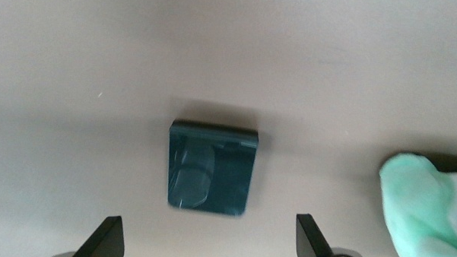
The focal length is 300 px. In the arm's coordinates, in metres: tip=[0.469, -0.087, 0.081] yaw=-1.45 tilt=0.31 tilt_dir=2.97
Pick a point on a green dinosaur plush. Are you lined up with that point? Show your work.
Green dinosaur plush: pixel (426, 201)
Spot straight below the gripper: (223, 146)
Offset right in the image ≈ 0.142 m
Offset up in the image ≈ -0.016 m
Image right, in the arm's axes = (cos(yaw), sin(yaw)) = (cos(-1.45), sin(-1.45)) = (0.121, -0.993)
Image up, in the arm's axes = (-sin(yaw), cos(yaw)) = (0.993, 0.121)
Move = offset right * image right + offset up * image up = 0.142 * (0.121, -0.993) + (-0.016) * (0.993, 0.121) = (0.001, -0.143) m
New position = tip + move = (0.469, -0.087) + (0.001, -0.143) = (0.470, -0.230) m
Distance to move = sqrt(0.001^2 + (-0.143)^2) = 0.143 m
Lined up (within 0.02 m)? 0.143 >= 0.02, so no
